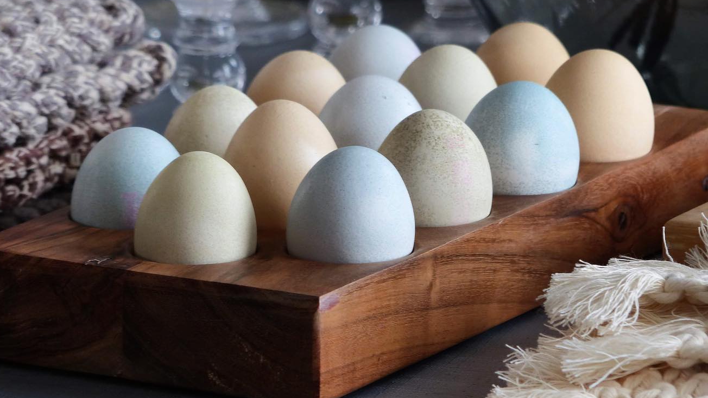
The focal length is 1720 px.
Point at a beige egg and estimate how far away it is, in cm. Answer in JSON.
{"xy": [276, 156], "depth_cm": 65.1}
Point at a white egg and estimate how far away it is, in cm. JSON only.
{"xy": [196, 214], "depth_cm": 60.3}
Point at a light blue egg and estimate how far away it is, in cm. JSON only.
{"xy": [352, 210], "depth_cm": 59.8}
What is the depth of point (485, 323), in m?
0.640
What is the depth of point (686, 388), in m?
0.554
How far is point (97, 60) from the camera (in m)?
0.807
